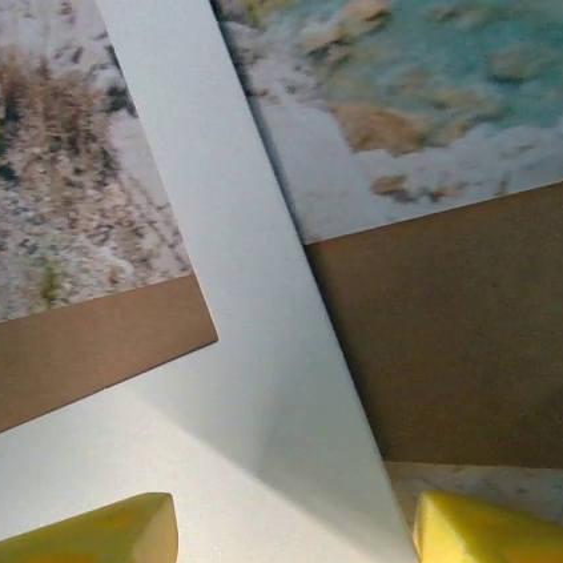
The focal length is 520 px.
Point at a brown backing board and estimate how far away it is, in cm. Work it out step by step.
Location: (526, 329)
Edge pixels: (509, 197), (509, 463)
Apparent size = 463 - 197 = 266 px
Actual size ≈ 4.2 cm
Distance from the camera = focal length * actual size / apparent size = 520 * 4.2 / 266 = 8.2 cm
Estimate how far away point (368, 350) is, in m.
0.09
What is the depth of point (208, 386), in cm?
11.1
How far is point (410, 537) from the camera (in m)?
0.10
